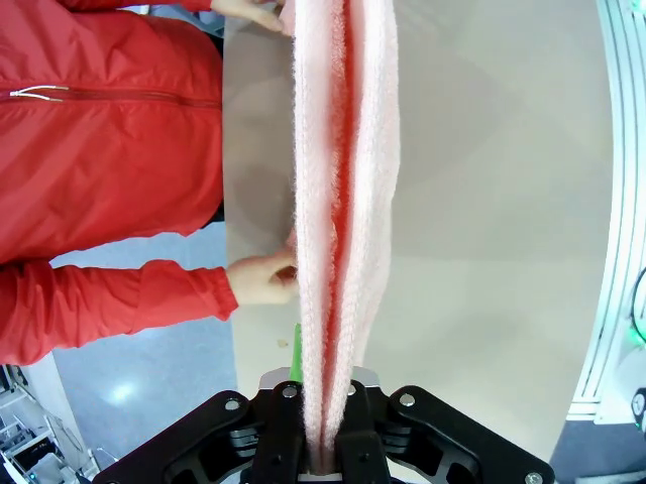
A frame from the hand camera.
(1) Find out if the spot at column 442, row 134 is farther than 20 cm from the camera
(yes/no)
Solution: yes
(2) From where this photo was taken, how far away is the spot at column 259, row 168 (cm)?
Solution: 55.5 cm
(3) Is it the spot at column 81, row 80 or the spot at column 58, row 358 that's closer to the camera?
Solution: the spot at column 81, row 80
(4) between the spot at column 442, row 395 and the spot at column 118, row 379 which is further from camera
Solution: the spot at column 118, row 379
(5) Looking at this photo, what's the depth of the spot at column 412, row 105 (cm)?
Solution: 46.3 cm
